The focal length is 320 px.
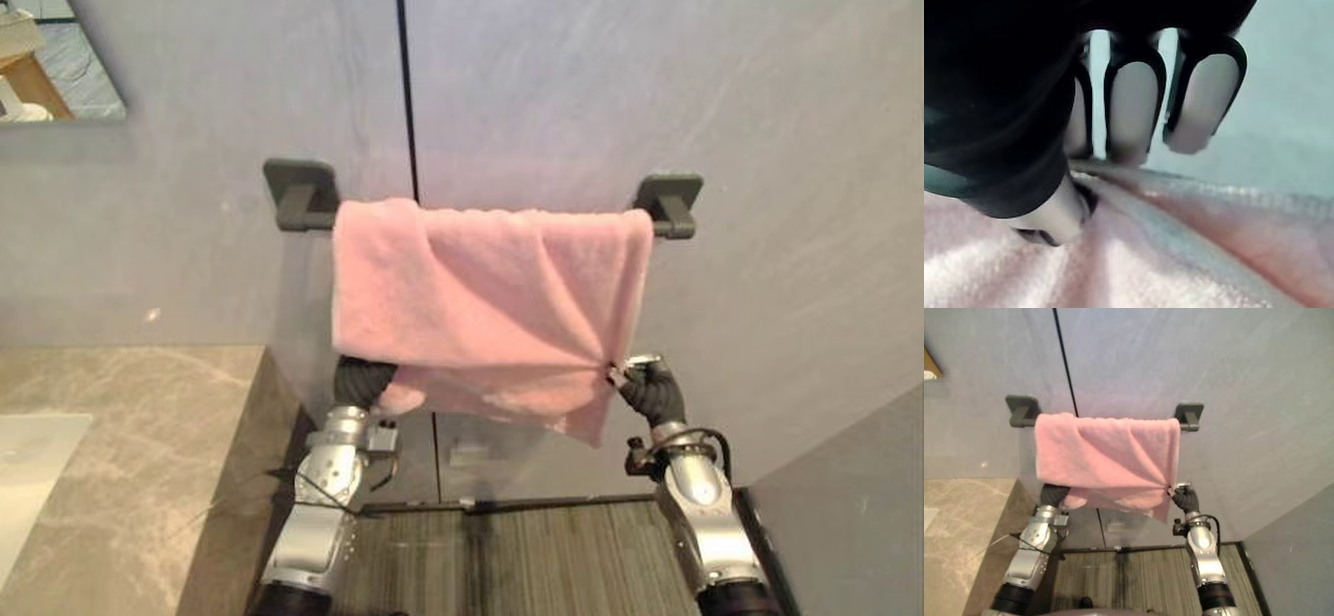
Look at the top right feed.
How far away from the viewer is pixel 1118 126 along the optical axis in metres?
0.11

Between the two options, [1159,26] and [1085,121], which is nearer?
[1159,26]

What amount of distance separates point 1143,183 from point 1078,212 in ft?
0.08

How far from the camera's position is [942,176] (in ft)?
0.21

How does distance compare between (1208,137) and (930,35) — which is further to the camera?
(1208,137)

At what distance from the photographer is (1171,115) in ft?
0.37

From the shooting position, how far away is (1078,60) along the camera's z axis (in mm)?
87

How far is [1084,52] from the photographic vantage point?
3.63 inches

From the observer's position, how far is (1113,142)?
0.370ft

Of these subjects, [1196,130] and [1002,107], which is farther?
[1196,130]

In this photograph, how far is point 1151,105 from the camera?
0.346 feet

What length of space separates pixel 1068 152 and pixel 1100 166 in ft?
0.04

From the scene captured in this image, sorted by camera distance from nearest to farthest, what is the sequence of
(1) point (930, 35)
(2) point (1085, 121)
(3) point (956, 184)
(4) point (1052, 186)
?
(1) point (930, 35) < (3) point (956, 184) < (4) point (1052, 186) < (2) point (1085, 121)

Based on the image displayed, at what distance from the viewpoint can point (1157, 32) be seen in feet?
0.29

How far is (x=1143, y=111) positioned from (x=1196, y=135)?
22mm

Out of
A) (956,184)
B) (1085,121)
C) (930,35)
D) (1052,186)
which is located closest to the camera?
(930,35)

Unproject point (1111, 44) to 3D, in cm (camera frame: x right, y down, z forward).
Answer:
(-0.5, -3.2, 9.7)

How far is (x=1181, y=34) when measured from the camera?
94 mm

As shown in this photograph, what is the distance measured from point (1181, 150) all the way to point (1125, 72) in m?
0.04

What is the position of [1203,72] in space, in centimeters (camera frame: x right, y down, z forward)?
(2.2, -2.4, 9.5)

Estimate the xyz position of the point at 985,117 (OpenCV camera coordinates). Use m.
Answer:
(-0.024, -0.006, 0.054)

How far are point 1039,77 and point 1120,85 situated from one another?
0.04 metres
